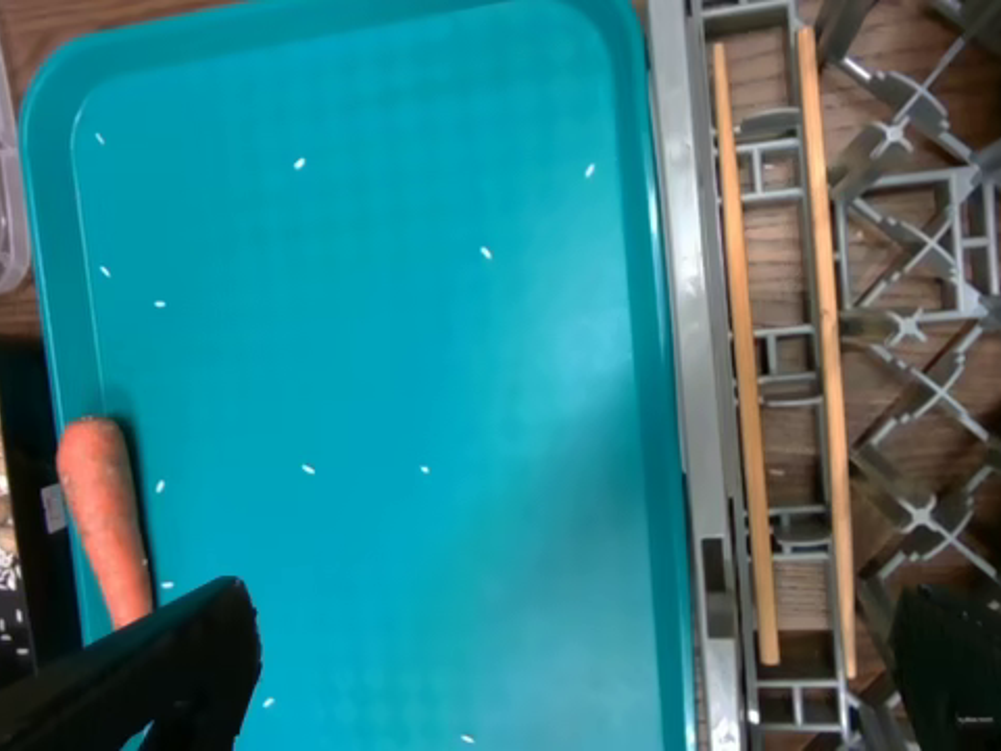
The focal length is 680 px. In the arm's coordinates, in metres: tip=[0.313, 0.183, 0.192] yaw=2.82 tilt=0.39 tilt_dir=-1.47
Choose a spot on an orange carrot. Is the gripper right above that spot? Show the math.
Orange carrot: pixel (92, 449)
Spot straight below the gripper: (653, 422)
Offset right in the picture ≈ -0.262 m
Offset up in the picture ≈ -0.020 m
Picture right, in the arm's axes = (cos(yaw), sin(yaw)) = (cos(2.82), sin(2.82)) = (-0.949, 0.316)
Picture up, in the arm's axes = (-sin(yaw), cos(yaw)) = (-0.316, -0.949)
Move = offset right * picture right + offset up * picture up = -0.262 * (-0.949, 0.316) + (-0.020) * (-0.316, -0.949) = (0.255, -0.064) m
Target = tip + move = (0.313, 0.183) + (0.255, -0.064) = (0.568, 0.119) m
Length of the move = sqrt(0.255^2 + (-0.064)^2) = 0.263 m
Lined up (within 0.02 m)? 0.263 >= 0.02, so no
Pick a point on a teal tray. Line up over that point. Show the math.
Teal tray: pixel (343, 176)
Spot straight below the gripper: (653, 422)
Offset right in the picture ≈ -0.142 m
Offset up in the picture ≈ 0.107 m
Picture right, in the arm's axes = (cos(yaw), sin(yaw)) = (cos(2.82), sin(2.82)) = (-0.949, 0.316)
Picture up, in the arm's axes = (-sin(yaw), cos(yaw)) = (-0.316, -0.949)
Move = offset right * picture right + offset up * picture up = -0.142 * (-0.949, 0.316) + 0.107 * (-0.316, -0.949) = (0.101, -0.146) m
Target = tip + move = (0.313, 0.183) + (0.101, -0.146) = (0.414, 0.037) m
Length of the move = sqrt(0.101^2 + (-0.146)^2) = 0.178 m
Lined up before the move (within 0.02 m)? 0.178 >= 0.02, so no
